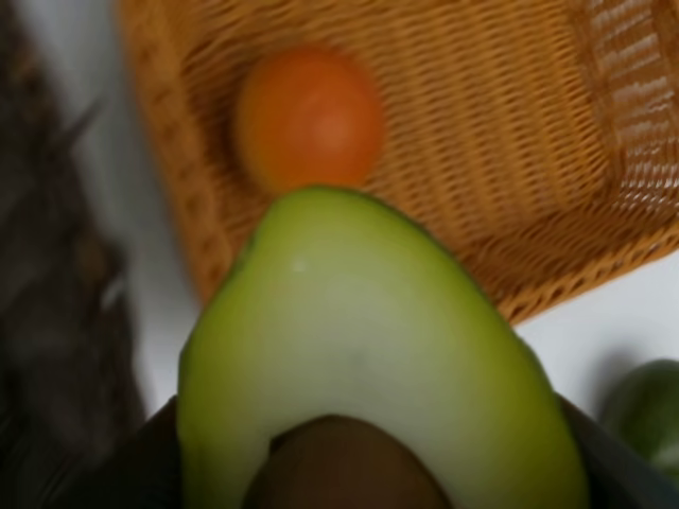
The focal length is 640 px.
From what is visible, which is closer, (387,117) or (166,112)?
(166,112)

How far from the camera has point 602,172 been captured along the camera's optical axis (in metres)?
0.400

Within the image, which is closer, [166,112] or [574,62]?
[166,112]

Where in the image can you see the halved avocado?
[371,351]

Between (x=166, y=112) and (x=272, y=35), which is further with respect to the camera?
(x=272, y=35)

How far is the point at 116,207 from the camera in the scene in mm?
286

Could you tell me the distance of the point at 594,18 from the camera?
1.302 feet

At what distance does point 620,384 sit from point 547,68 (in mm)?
194

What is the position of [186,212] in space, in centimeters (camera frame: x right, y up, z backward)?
(-5.7, 1.4, -24.2)

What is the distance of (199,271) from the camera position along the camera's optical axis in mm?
241

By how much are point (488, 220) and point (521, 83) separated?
88 mm

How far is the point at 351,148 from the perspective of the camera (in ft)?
0.898

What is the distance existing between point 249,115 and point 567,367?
0.234m

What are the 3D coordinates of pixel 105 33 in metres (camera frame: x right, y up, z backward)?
(-0.105, 0.098, -0.295)

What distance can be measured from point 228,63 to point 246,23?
0.023 m

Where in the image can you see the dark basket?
(48, 318)

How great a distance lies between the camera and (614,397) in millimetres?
381

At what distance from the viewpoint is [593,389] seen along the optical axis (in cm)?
38.1

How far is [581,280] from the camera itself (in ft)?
1.035
